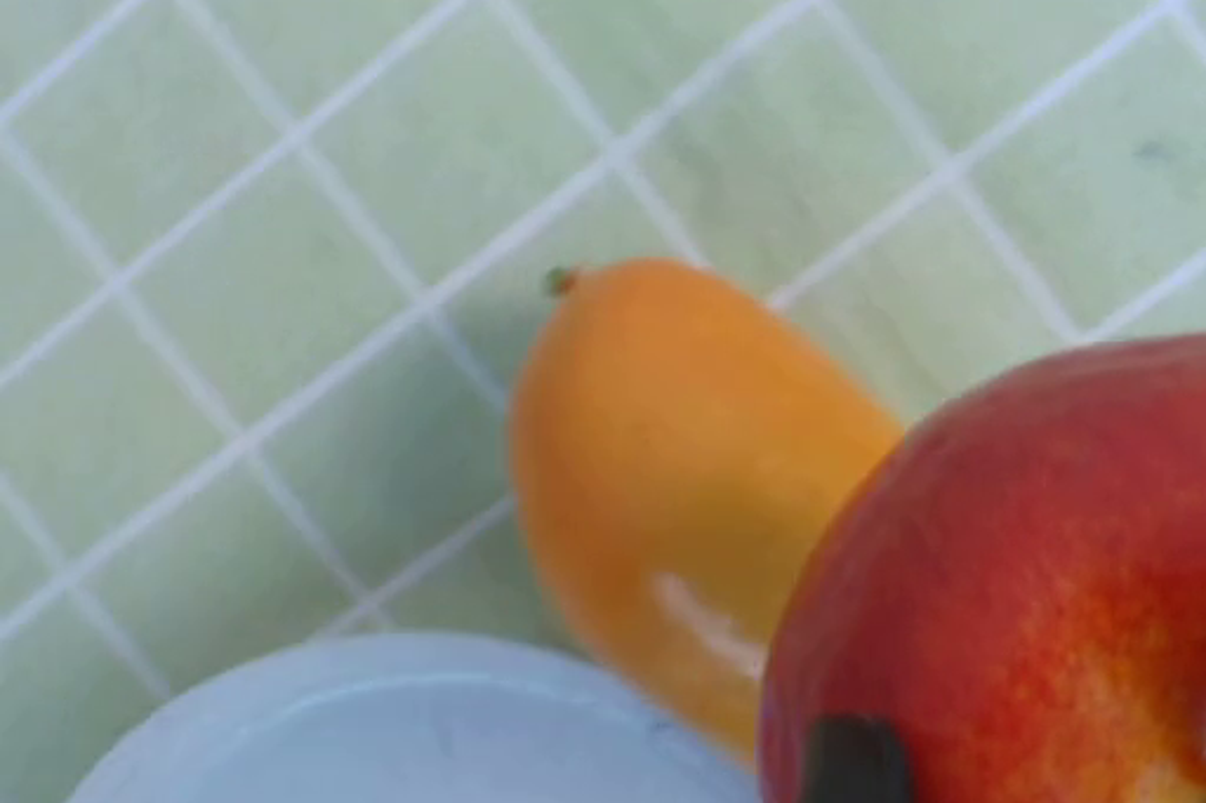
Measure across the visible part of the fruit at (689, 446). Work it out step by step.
Real span: about 6.4 cm
Edge pixels: (594, 654), (756, 301)
Span in pixels = sqrt((756 - 594)^2 + (654 - 301)^2) = 388 px
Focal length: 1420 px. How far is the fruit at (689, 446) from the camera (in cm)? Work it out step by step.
Distance = focal length * real span / span in pixels = 1420 * 6.4 / 388 = 23.4 cm
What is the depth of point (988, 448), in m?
0.114
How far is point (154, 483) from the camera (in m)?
0.291
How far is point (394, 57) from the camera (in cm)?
27.3
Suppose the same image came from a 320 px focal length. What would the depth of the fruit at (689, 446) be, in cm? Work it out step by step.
Distance = focal length * real span / span in pixels = 320 * 6.4 / 388 = 5.3 cm
